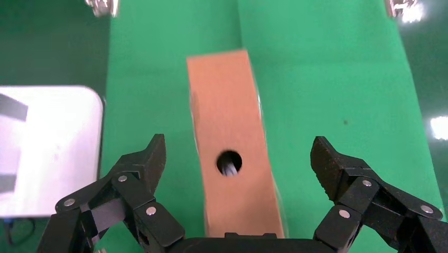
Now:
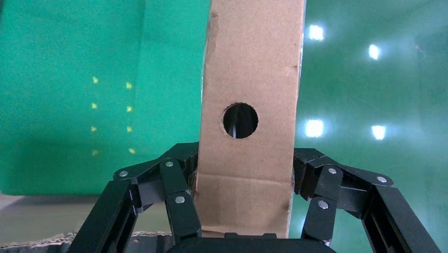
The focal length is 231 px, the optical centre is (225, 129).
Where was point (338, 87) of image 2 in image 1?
out of view
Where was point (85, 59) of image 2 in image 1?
[179, 109]
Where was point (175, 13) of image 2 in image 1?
[268, 28]
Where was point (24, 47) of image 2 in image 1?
[121, 111]
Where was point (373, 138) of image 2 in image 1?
out of view
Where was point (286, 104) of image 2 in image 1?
moved
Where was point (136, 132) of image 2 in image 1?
hidden
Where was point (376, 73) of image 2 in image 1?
out of view
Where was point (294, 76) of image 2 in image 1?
moved
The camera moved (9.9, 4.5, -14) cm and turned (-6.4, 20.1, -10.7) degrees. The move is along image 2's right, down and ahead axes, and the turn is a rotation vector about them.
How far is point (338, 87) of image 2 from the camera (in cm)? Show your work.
Match in image 1: out of view, so can't triangulate
Depth by eye ≈ 70.1 cm
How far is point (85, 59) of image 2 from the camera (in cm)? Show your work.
Match in image 1: (179, 109)
Lens distortion: small
With the camera's turn undone = (179, 109) rotated by (6.4, -20.1, 10.7) degrees = (91, 60)
Disparity in x = 91 - 85 = 6 px, too small to triangulate
Depth by eye ≈ 51.5 cm
